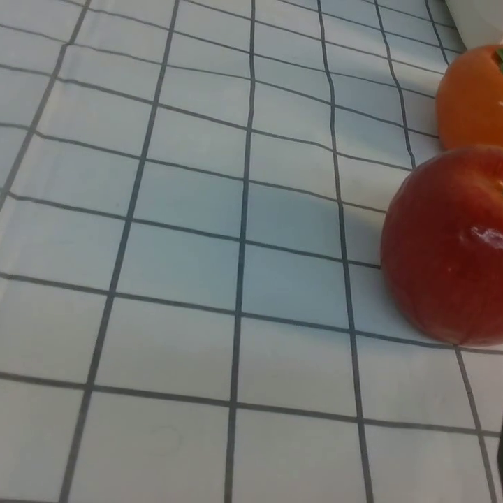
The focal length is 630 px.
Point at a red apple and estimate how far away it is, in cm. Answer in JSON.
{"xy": [484, 239], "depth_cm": 21.8}
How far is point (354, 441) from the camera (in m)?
0.222
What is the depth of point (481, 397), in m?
0.254
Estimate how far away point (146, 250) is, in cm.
24.9
